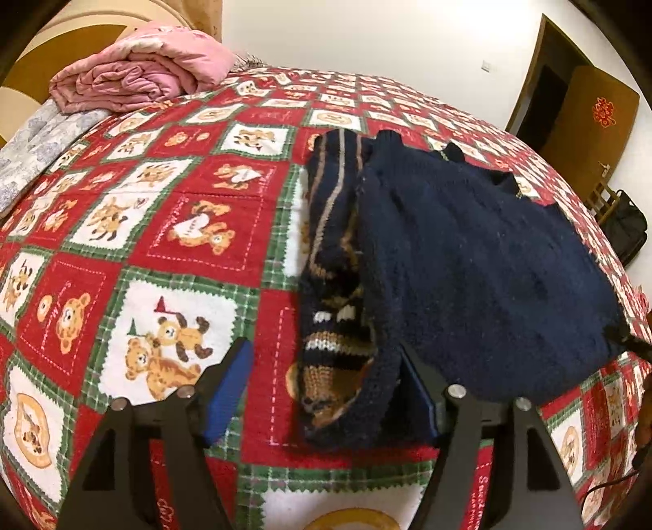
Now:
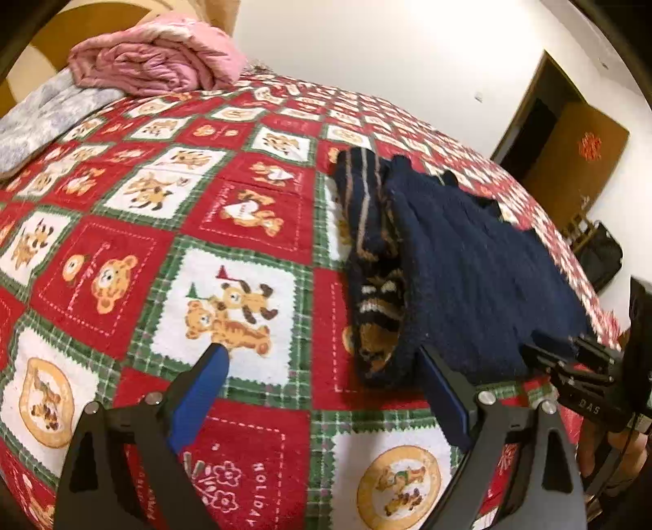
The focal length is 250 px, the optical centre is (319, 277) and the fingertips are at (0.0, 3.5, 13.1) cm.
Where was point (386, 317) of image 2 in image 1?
[339, 354]
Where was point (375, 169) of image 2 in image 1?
[357, 151]
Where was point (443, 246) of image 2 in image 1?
[431, 246]
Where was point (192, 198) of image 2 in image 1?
[145, 220]
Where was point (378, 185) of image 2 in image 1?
[358, 170]
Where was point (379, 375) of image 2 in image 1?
[326, 429]
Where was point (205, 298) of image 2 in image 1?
[142, 335]
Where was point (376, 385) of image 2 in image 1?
[320, 441]
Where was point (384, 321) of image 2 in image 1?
[336, 359]
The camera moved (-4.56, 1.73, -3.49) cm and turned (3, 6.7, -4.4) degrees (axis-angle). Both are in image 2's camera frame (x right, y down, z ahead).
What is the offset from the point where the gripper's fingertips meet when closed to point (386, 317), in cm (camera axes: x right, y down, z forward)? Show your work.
Same point in image 1: (339, 354)
Lens distortion: small
Without the rotation = (339, 354) rotated by (-3, -6.7, 4.4) degrees = (303, 369)
Parallax in x = 303 - 386 = -83 px
Pixels from centre = 303 - 319 = -16 px
Depth = (focal length × move right - pixels from centre × move ahead) / parallax = (250 × (-4.56) - (-16) × (-3.49)) / (-83) = (-1140 - 55.84) / (-83) = -1195.84 / (-83) = 14.4 cm
Right of the camera = (x - centre x) × depth / focal length = (386 - 319) × 14.4 / 250 = 3.9 cm
Down from the camera = (y - centre y) × depth / focal length = (317 - 277) × 14.4 / 250 = 2.3 cm
Offset = (right, down, depth) - fingertips = (3.9, 2.3, 14.4) - (0.0, 3.5, 13.1) = (3.9, -1.2, 1.3) cm
Between the fingers? no
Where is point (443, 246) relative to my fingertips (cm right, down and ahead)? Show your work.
Same point in image 1: (431, 246)
Lens distortion: too large to triangulate
Estimated depth ≈ 19.0 cm
Right of the camera ≈ 10.5 cm
Down from the camera ≈ -2.6 cm
Offset = (right, down, depth) - fingertips = (10.5, -2.6, 19.0) - (0.0, 3.5, 13.1) = (10.5, -6.1, 5.9) cm
Between the fingers? no
